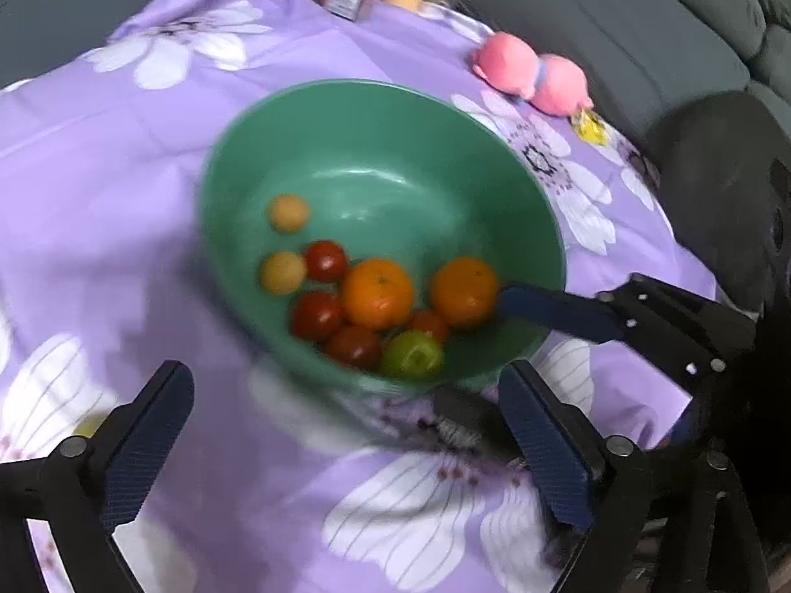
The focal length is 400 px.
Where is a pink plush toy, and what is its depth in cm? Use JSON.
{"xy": [535, 78], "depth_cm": 46.5}
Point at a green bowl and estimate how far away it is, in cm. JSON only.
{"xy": [378, 88], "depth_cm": 25.5}
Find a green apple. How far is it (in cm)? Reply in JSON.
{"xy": [413, 355], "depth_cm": 18.8}
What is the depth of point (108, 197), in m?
0.241
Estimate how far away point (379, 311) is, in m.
0.216
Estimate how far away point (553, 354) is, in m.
0.243
